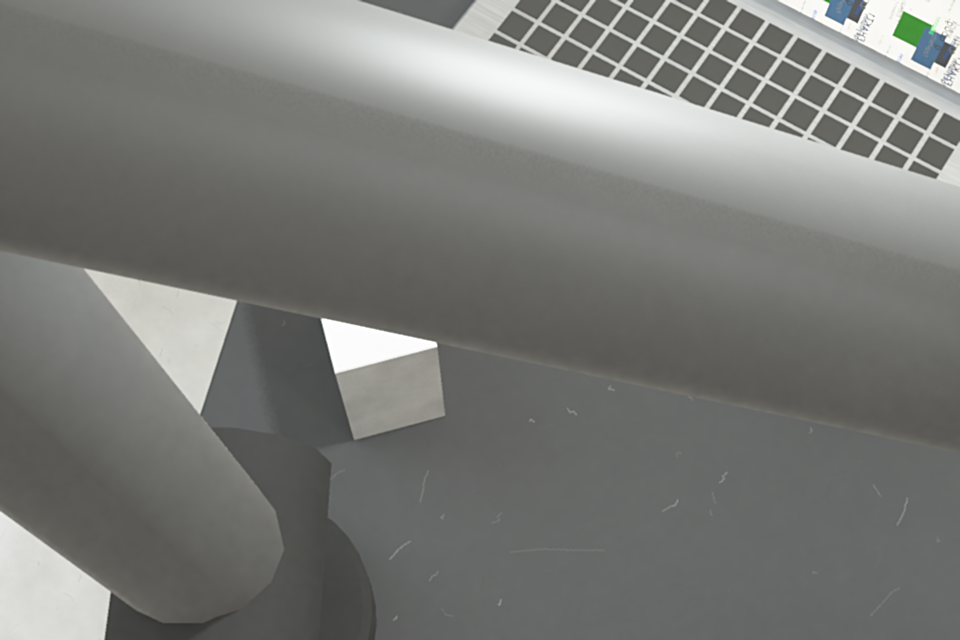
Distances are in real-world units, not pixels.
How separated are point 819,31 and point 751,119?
7.4cm

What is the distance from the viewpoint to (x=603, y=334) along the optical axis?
0.330 m

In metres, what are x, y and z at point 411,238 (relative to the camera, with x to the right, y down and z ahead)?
(-0.014, -0.017, 0.301)

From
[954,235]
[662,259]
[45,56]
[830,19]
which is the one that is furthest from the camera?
[830,19]

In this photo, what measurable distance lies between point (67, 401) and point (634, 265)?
0.174 m

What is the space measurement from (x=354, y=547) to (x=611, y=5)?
36.5 centimetres

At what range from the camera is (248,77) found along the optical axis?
0.282 m

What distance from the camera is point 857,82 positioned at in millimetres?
858

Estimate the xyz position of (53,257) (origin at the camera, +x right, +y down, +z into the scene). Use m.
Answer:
(-0.086, -0.013, 0.298)

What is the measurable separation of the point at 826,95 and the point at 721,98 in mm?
61

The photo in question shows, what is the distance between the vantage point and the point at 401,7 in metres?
0.901

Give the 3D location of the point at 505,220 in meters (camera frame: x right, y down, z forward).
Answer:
(0.005, -0.021, 0.305)

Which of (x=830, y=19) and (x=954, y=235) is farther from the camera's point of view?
(x=830, y=19)

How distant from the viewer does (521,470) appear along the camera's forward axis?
30.64 inches

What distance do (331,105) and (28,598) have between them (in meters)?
1.380

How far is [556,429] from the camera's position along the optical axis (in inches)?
30.99

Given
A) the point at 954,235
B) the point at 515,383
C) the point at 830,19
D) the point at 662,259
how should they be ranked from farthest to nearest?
1. the point at 830,19
2. the point at 515,383
3. the point at 954,235
4. the point at 662,259

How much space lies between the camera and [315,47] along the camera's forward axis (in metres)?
0.291

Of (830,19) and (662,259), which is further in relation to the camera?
(830,19)

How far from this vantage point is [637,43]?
873mm

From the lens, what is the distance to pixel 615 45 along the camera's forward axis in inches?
34.31

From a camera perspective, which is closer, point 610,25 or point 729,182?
point 729,182

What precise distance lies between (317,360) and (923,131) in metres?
0.368
